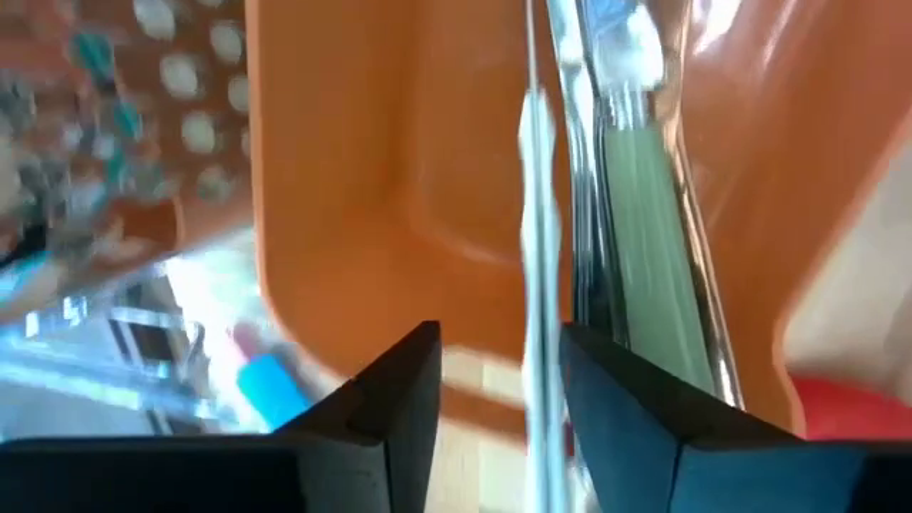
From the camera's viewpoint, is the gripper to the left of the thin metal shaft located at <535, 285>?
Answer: yep
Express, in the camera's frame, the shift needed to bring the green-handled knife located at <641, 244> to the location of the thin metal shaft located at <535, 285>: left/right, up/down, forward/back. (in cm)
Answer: left 2.2 cm, down 1.1 cm and forward 1.9 cm
